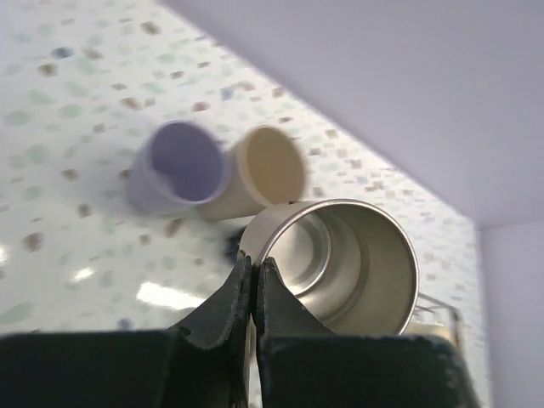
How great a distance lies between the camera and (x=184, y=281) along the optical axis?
0.37 meters

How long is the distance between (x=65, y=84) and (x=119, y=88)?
0.176ft

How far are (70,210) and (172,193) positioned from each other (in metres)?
0.10

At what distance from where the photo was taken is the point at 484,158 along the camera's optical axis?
65.8cm

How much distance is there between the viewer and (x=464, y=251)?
2.780 feet

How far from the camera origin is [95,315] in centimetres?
31.2

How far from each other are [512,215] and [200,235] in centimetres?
83.3

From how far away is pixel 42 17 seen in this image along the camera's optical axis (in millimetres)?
340

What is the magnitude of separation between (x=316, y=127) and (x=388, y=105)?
12.7cm

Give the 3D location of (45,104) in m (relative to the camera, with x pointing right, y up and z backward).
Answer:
(-0.229, 0.101, -0.324)

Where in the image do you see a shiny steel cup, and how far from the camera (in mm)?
(340, 264), 195 mm

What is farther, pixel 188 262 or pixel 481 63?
pixel 481 63

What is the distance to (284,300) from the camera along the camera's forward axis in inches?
3.68

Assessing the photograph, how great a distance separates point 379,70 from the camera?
502 mm

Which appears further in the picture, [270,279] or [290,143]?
[290,143]

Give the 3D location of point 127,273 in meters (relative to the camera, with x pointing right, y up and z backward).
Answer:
(-0.154, -0.068, -0.337)

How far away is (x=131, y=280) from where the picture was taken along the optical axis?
33.8 centimetres

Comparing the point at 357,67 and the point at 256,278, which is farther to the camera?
the point at 357,67
